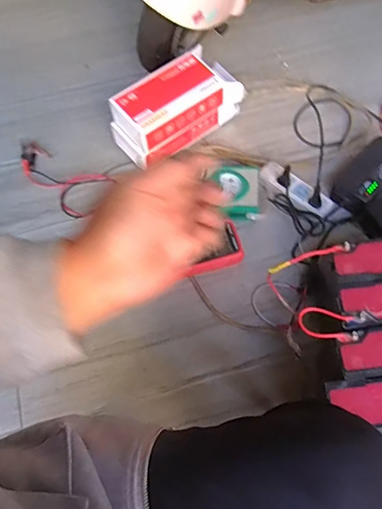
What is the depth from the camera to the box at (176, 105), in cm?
97.3
